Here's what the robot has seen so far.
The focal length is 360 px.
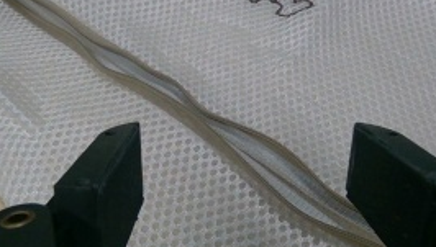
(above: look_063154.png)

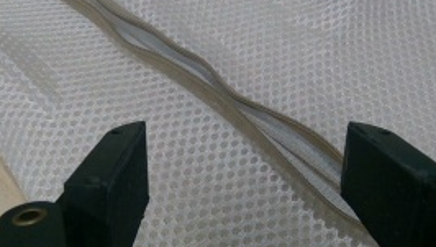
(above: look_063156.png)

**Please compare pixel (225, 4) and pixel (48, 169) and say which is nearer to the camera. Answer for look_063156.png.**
pixel (48, 169)

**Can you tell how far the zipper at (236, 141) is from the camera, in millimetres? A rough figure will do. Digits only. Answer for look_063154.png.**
153

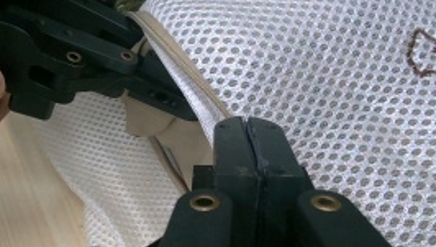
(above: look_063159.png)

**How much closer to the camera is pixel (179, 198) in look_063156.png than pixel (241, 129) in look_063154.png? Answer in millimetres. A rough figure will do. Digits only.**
27

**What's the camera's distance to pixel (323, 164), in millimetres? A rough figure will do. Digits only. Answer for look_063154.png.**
145

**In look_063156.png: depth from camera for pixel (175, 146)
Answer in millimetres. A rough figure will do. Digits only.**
138

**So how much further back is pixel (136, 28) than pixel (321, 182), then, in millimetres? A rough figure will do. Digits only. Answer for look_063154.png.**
50

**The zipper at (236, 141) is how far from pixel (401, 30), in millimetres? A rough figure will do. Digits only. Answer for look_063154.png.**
107

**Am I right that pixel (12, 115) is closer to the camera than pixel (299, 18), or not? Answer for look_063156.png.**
Yep.

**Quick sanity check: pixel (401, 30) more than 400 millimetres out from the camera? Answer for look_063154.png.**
Nope.

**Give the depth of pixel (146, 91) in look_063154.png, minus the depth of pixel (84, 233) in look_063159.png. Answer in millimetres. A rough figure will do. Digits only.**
-57

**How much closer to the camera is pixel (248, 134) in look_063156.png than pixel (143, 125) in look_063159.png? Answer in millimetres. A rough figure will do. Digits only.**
39

